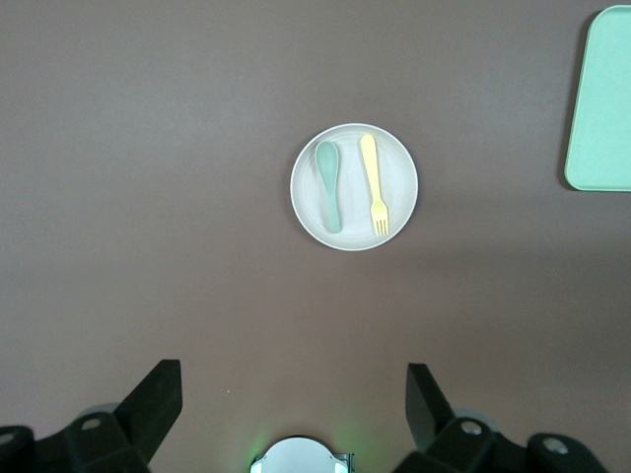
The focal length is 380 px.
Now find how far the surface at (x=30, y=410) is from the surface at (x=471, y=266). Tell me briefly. They're about 85.4 centimeters apart.
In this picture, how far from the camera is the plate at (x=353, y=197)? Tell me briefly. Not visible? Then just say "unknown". The depth is 62.3 centimeters.
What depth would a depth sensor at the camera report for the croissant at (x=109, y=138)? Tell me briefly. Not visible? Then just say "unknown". unknown
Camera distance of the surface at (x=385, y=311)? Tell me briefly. I'd estimate 66.6 centimeters.
